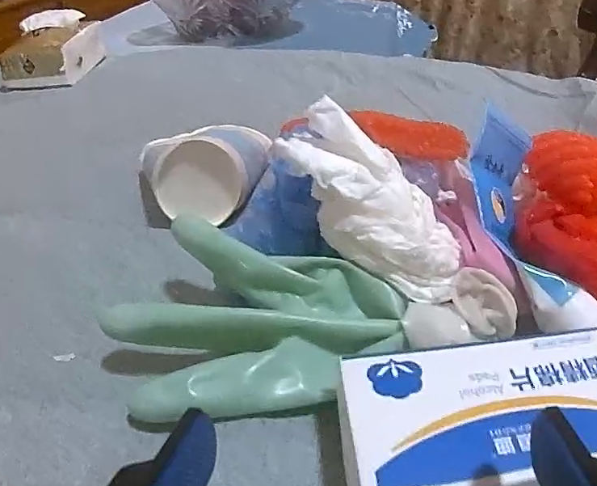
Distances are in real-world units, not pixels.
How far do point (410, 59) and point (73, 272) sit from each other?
39.3 cm

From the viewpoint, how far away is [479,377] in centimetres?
14.3

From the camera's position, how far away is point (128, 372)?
0.640ft

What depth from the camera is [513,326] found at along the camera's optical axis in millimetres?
175

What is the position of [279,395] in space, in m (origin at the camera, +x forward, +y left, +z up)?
(0.170, 0.008, -0.054)

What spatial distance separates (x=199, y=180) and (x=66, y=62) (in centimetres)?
37.1

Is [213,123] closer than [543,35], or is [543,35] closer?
[213,123]

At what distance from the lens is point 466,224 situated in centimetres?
20.5

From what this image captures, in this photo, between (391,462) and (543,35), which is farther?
(543,35)

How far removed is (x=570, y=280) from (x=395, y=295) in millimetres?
79

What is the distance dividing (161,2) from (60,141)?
1.110 ft

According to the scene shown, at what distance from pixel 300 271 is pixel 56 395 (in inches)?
4.59

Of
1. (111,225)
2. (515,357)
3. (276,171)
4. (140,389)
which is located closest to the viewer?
(515,357)

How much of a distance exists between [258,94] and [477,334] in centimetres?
34.2

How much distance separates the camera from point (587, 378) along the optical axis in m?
0.14

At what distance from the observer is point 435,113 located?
0.41 meters

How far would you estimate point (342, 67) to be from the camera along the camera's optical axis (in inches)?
18.77

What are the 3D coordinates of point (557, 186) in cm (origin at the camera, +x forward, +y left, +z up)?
(21.6, -12.3, 3.0)

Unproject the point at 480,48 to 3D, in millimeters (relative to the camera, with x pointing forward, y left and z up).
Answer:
(2097, -816, 929)

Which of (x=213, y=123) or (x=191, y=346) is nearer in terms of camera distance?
(x=191, y=346)

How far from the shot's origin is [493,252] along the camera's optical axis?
0.633ft

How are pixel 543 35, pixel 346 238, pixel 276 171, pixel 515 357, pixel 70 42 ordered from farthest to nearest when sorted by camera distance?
pixel 543 35, pixel 70 42, pixel 276 171, pixel 346 238, pixel 515 357

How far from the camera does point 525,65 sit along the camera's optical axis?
1985 millimetres
